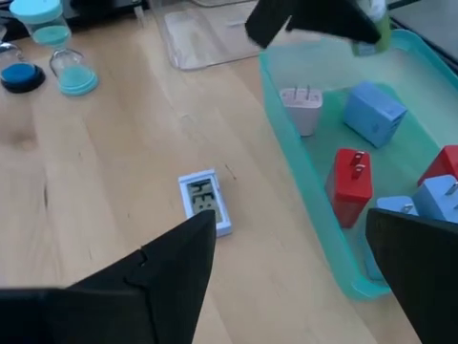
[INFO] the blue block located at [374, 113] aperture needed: 6 centimetres
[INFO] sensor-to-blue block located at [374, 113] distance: 31 centimetres
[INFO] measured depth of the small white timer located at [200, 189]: 29 centimetres
